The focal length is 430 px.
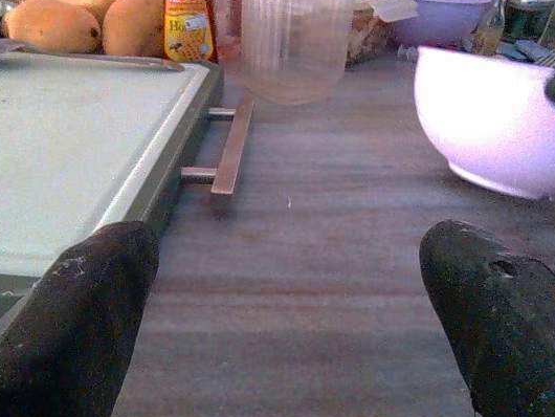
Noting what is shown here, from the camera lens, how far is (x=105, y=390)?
7.0cm

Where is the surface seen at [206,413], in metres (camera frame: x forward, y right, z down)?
(0.124, -0.021, 0.061)

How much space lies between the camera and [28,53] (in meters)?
0.358

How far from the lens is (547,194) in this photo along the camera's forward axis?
0.210 m

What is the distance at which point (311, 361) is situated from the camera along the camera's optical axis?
142 millimetres

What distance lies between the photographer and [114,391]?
0.075 m

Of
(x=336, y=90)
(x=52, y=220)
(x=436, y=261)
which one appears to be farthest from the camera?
(x=336, y=90)

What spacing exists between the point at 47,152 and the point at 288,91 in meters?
0.194

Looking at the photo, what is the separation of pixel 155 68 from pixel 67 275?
314 mm

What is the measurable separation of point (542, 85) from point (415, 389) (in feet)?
0.438

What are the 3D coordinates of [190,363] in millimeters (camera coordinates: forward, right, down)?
(138, -29, 51)

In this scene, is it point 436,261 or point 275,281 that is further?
point 275,281

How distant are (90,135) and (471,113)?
197 millimetres

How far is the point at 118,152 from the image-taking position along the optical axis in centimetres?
21.7

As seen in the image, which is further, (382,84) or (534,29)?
(534,29)

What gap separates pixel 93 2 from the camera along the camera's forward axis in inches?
16.70

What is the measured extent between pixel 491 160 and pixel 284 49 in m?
0.182

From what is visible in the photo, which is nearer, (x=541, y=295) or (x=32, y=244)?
(x=541, y=295)

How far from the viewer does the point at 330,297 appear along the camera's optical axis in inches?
6.58

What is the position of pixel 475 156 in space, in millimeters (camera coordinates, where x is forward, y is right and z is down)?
(213, 98, -25)

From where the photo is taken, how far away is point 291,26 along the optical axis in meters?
0.317

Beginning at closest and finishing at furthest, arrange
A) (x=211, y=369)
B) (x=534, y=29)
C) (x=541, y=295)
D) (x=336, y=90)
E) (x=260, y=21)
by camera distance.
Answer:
1. (x=541, y=295)
2. (x=211, y=369)
3. (x=260, y=21)
4. (x=336, y=90)
5. (x=534, y=29)

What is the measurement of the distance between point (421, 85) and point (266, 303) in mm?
153
